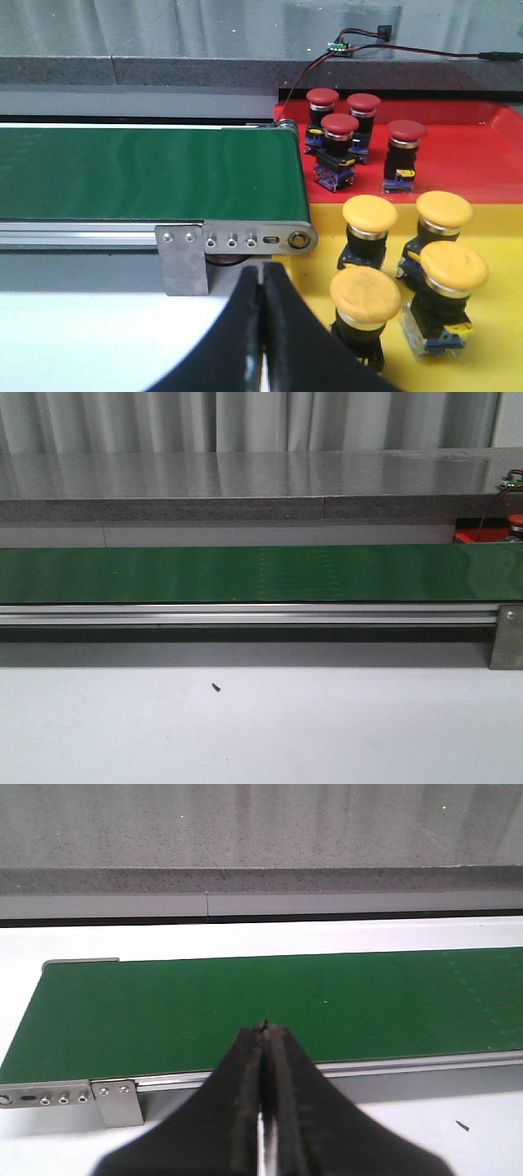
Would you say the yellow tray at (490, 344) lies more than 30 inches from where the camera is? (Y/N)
N
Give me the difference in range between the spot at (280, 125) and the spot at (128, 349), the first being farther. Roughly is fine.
about 6 inches
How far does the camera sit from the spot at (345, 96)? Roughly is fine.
about 22 inches
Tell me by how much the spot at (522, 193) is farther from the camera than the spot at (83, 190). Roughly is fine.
about 4 inches
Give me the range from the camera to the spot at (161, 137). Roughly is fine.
about 15 inches
